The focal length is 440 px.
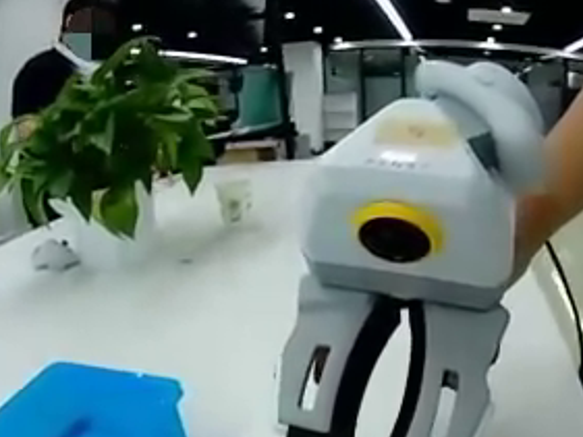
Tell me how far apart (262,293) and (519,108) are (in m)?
0.406

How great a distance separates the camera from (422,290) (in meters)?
0.154

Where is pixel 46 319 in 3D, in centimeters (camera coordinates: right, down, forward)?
(-31.9, 11.2, 49.1)

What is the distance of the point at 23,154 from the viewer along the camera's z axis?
55.4 cm

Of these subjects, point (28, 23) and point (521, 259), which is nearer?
point (521, 259)

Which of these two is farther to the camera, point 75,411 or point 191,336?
point 191,336

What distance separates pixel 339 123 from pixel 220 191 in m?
5.431

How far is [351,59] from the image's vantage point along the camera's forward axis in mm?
5770

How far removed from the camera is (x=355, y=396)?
0.517 ft

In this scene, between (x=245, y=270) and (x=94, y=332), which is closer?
(x=94, y=332)

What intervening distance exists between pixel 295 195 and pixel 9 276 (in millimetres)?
658

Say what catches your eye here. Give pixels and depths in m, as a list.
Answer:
- leafy green potted plant (104, 137): 0.496 m

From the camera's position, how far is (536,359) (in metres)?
0.310

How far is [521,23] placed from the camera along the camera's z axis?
4.809m

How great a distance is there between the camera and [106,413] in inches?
10.69

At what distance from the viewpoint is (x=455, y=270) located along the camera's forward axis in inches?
5.40

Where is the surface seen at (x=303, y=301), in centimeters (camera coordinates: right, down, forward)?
(0.5, 3.4, 17.7)

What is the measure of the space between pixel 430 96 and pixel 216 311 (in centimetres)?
36.5
